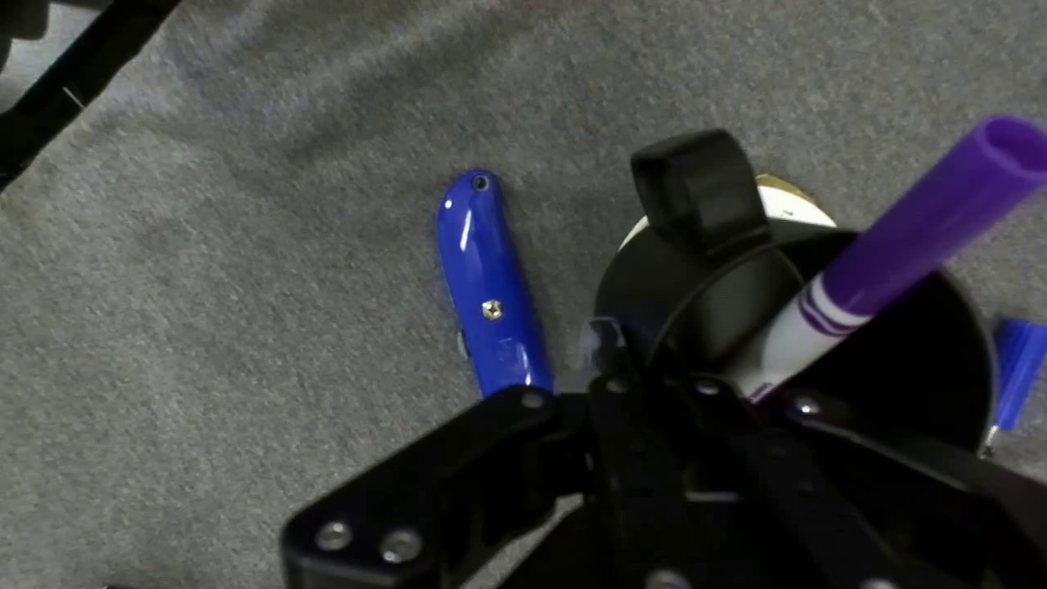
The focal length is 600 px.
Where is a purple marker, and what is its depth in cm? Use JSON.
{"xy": [990, 170], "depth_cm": 9.0}
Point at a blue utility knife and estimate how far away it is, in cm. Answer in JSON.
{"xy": [478, 252], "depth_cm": 25.8}
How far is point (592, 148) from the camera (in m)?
0.262
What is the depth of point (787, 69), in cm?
25.4
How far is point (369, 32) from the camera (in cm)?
25.5
